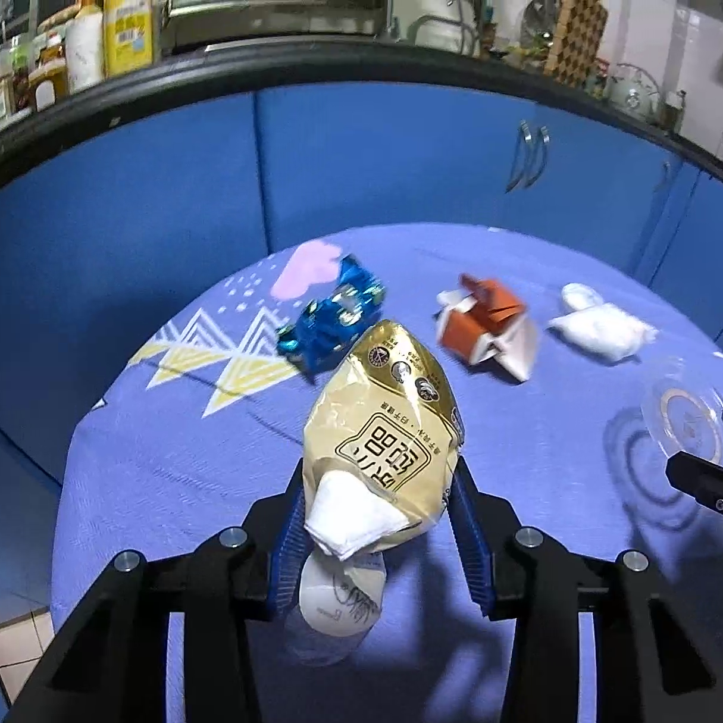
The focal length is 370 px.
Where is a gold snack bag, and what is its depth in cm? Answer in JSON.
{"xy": [387, 422], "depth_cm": 9.6}
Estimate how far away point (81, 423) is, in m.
0.168
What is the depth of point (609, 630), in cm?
5.1
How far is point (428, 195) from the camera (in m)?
0.386
